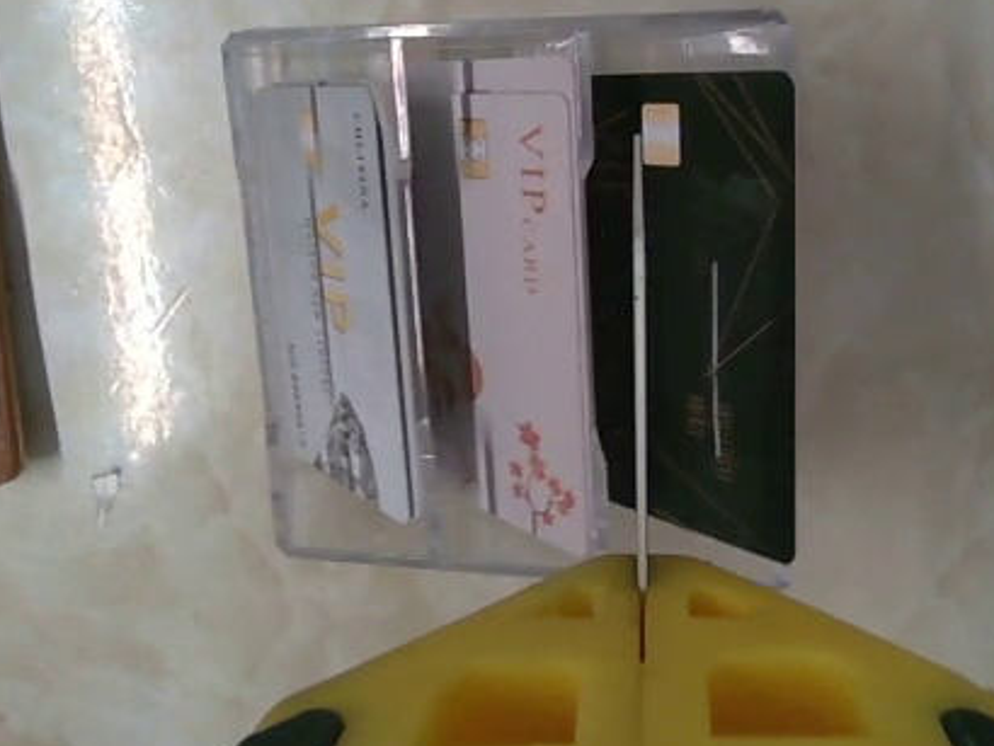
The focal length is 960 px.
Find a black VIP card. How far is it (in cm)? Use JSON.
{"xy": [718, 129], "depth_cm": 16.1}
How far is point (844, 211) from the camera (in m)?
0.222
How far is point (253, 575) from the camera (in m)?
0.241
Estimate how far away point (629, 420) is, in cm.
17.8
